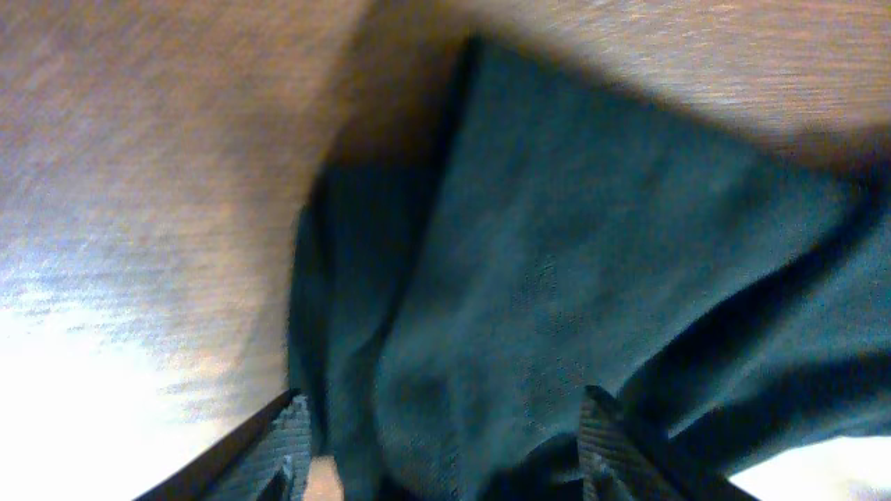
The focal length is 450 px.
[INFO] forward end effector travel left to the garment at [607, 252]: 5 cm
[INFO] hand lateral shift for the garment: right 5 cm
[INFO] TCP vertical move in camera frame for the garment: up
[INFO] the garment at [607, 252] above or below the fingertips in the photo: above
